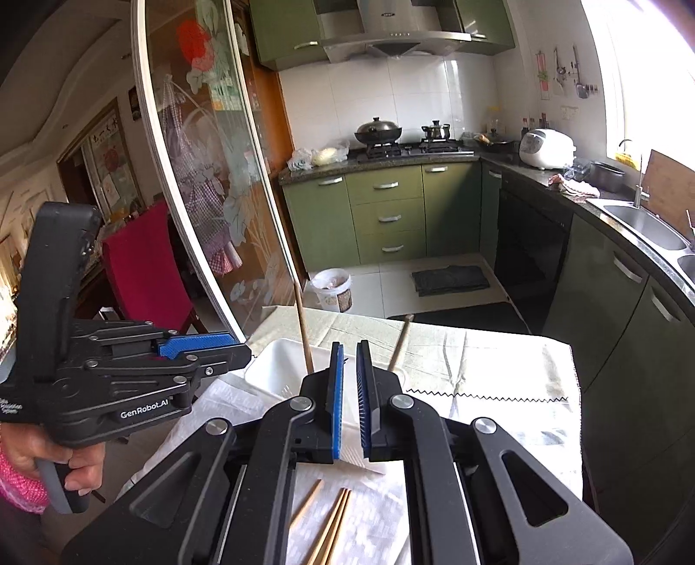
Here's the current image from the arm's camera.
### Which of the point at (139, 402) and the point at (407, 306) is at the front, depth-wise?
the point at (139, 402)

### From the camera, how far is the point at (513, 155)? (in m)
approximately 1.27 meters

### How far from the camera would you say the point at (243, 88) is? (in m)
approximately 1.08 meters

### Guess how far the point at (319, 283) is from the lens. (in m)
approximately 1.66 meters

### Is the point at (405, 68) nearer than 3 meters to the camera or not? Yes or no?
yes

### Measure how far the point at (405, 68) and the point at (513, 155) are from each other. (in m)
approximately 1.05 meters

### Estimate the distance from the camera to the point at (487, 469). (in m)
approximately 0.05 meters

